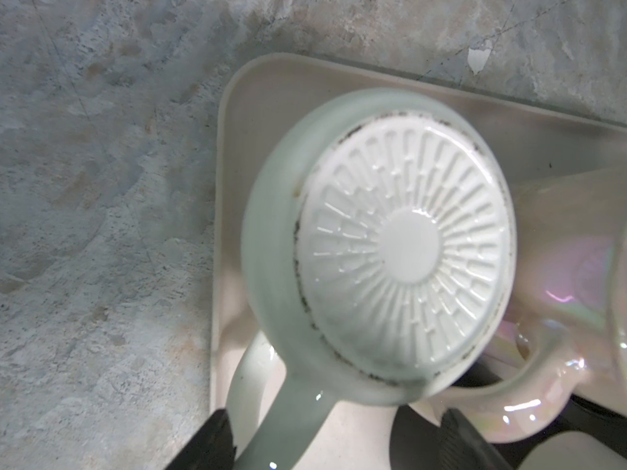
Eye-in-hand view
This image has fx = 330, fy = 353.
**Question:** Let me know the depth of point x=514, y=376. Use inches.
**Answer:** 4.2 inches.

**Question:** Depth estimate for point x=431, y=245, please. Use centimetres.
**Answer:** 9.6 centimetres.

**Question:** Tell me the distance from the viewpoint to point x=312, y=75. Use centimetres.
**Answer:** 17.9 centimetres.

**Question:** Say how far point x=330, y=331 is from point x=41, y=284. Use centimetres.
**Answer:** 13.3 centimetres.

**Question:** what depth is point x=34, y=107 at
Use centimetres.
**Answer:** 14.7 centimetres.

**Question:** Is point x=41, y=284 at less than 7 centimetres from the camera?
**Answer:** No.

